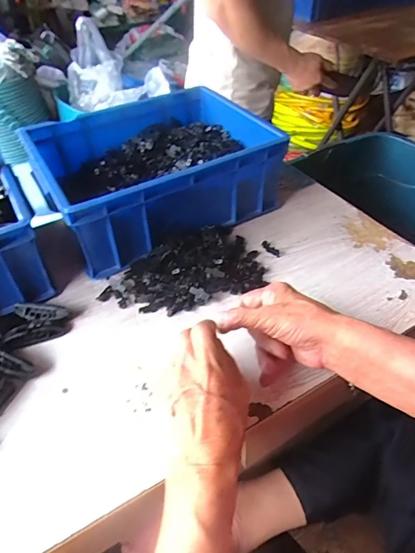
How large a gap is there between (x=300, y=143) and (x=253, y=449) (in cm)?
195.8

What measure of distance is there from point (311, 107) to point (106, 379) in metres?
2.043

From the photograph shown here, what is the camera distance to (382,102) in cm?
205.1

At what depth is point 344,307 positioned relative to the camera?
0.509 m

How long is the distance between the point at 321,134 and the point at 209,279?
186.0cm

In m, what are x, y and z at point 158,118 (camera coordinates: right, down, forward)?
(-0.088, -0.284, 0.708)

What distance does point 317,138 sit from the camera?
211.8 cm

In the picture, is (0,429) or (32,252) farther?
(32,252)

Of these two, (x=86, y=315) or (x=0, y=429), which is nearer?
(x=0, y=429)

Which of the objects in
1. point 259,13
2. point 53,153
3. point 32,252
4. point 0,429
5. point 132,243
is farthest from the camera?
point 259,13

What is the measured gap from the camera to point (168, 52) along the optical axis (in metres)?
2.346

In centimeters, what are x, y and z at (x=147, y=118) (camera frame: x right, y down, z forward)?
(-10.6, -28.2, 70.3)

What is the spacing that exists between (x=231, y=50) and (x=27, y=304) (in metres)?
0.833

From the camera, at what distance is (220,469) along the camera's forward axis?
32.8cm

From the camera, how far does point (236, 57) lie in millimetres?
987

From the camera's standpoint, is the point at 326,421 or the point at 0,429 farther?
the point at 326,421

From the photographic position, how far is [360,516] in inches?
20.82

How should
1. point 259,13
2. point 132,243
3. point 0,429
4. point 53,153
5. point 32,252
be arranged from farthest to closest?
point 259,13 → point 53,153 → point 132,243 → point 32,252 → point 0,429

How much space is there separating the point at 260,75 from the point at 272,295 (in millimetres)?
855

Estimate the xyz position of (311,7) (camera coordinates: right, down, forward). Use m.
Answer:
(0.470, -1.217, 1.773)

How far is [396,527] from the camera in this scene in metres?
0.514

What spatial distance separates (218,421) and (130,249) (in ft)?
0.959

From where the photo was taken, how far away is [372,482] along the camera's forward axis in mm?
537
